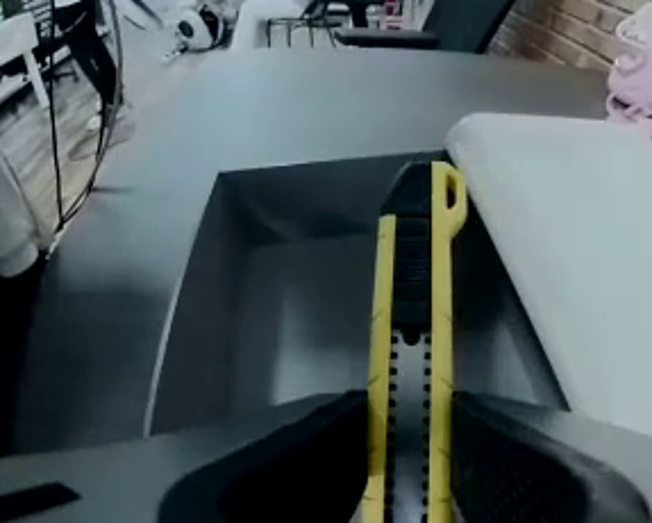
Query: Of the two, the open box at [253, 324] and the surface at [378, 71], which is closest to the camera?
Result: open box at [253, 324]
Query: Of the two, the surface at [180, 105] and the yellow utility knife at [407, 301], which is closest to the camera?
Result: yellow utility knife at [407, 301]
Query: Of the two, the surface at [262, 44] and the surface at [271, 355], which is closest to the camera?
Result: surface at [271, 355]
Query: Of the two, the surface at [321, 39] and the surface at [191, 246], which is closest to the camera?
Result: surface at [191, 246]
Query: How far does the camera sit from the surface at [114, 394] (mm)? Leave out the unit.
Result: 166
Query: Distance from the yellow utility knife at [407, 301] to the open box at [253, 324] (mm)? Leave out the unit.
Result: 95
